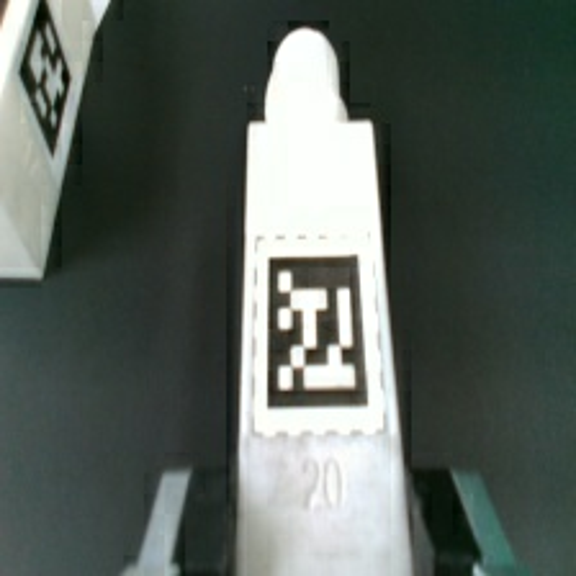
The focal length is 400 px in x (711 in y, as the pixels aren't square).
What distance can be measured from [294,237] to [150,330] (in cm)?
5.6

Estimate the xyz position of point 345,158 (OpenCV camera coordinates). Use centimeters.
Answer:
(1.1, -1.5, 8.6)

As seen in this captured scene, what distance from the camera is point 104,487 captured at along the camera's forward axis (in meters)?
0.103

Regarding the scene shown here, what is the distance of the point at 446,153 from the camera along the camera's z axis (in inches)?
5.45

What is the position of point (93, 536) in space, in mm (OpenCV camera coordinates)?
(-48, 35, 99)

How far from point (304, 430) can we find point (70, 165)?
105mm

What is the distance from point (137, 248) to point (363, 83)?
0.277ft

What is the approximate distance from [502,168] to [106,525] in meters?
0.134

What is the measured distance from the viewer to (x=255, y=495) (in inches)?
2.57

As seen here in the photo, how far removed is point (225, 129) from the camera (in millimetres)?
139

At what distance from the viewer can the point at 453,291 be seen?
0.122 m

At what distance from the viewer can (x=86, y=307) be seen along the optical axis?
0.117 meters

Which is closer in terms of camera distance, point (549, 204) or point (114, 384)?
point (114, 384)

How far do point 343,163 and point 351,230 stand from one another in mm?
10

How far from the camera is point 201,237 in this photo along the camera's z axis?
0.126 meters

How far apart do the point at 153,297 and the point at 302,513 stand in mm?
71

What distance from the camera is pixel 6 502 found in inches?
3.96

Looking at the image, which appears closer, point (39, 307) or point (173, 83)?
point (39, 307)

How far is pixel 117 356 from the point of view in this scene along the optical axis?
113 millimetres

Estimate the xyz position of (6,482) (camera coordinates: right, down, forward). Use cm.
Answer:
(-7.2, 2.8, 10.2)

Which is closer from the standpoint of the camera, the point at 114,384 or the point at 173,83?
the point at 114,384
